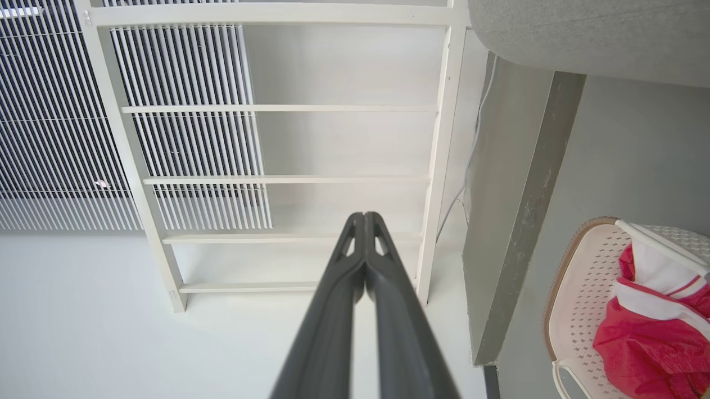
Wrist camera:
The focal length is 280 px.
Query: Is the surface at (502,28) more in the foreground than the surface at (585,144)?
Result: Yes
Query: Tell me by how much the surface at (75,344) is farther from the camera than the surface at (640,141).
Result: 49.1 cm
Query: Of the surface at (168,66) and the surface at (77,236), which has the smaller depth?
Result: The surface at (168,66)
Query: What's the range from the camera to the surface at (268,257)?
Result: 100.5 cm
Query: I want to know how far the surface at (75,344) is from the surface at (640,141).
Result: 165.6 cm
